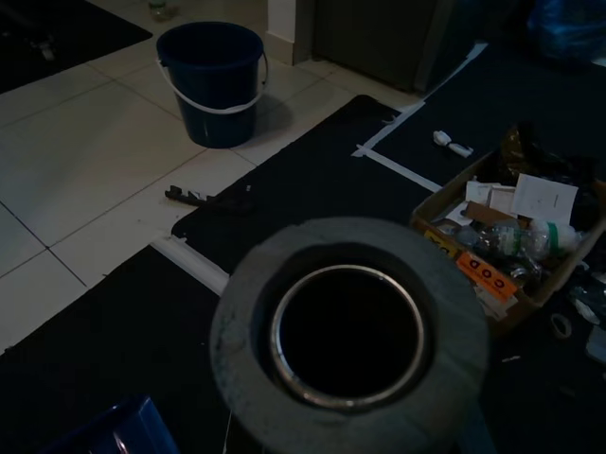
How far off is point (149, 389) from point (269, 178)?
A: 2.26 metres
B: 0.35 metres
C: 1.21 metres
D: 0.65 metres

D: 0.65 metres

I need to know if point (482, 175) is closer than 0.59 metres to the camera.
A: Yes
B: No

B: No

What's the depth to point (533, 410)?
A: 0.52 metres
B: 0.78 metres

B: 0.78 metres

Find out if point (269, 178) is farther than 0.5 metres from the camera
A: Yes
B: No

A: Yes

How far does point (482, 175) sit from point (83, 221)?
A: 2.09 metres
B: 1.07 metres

B: 1.07 metres

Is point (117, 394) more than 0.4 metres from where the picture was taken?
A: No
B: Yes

B: Yes

